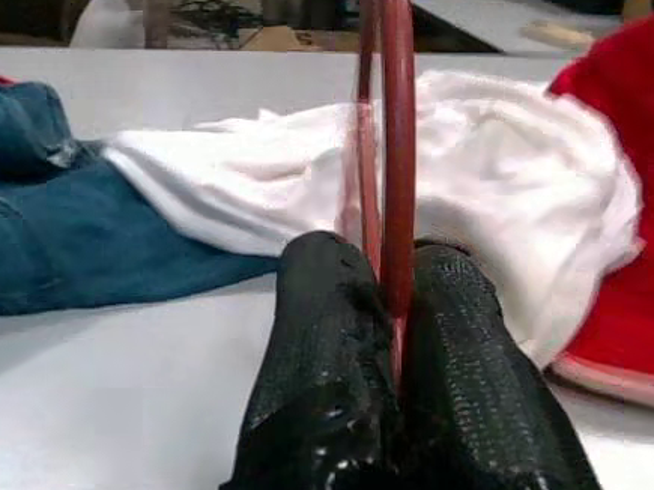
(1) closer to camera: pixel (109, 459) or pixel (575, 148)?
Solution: Pixel (109, 459).
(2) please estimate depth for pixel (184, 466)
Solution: 0.228 m.
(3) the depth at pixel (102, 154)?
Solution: 0.347 m.
